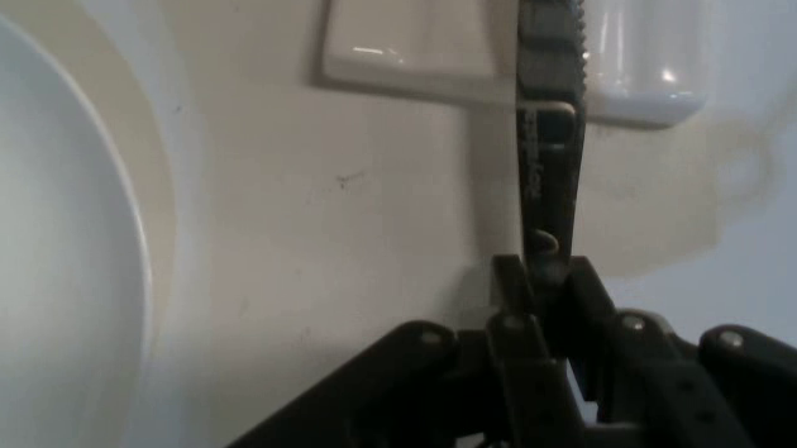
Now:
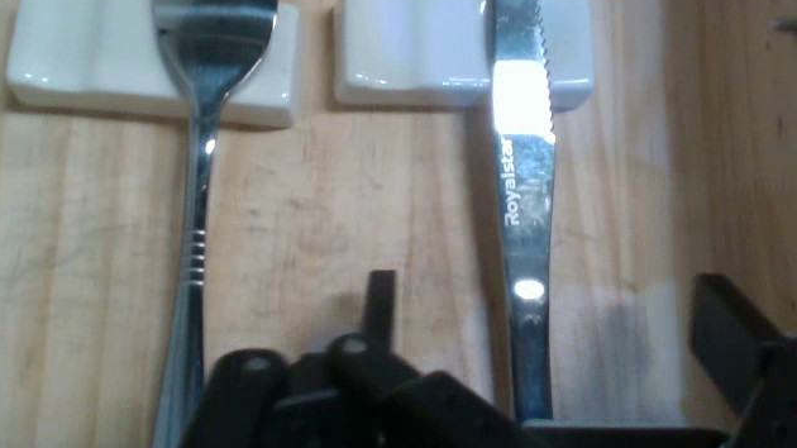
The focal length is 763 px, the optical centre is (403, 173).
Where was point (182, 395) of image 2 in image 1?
out of view
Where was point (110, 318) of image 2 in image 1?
out of view
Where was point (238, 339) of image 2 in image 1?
out of view
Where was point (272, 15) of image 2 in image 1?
out of view
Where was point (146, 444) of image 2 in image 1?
out of view
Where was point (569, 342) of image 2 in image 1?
out of view
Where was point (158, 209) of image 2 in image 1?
out of view
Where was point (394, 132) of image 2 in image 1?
out of view
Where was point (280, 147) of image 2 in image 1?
out of view
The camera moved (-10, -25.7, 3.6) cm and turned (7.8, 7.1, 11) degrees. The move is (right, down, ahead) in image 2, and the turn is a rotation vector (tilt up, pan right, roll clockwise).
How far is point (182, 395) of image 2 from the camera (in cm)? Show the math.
Same point in image 1: out of view, so can't triangulate
Estimated depth ≈ 20.2 cm
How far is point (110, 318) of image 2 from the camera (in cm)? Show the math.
Same point in image 1: out of view, so can't triangulate
Estimated depth ≈ 20.9 cm
